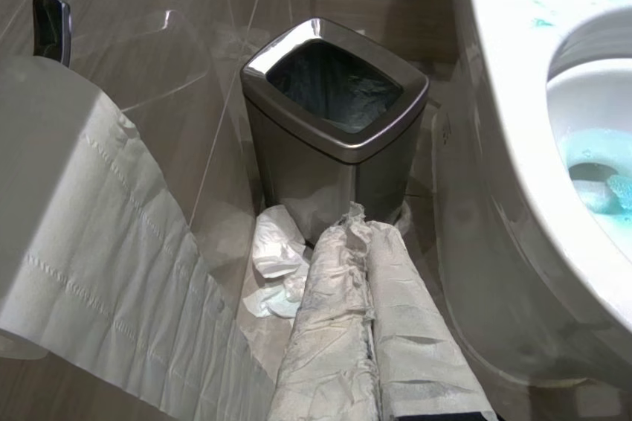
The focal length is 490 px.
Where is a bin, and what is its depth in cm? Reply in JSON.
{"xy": [333, 91], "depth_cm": 71.2}
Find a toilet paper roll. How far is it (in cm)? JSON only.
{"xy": [36, 245], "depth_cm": 15.9}
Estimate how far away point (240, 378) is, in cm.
44.5
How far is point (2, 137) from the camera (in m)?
0.163
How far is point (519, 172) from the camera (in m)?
0.408
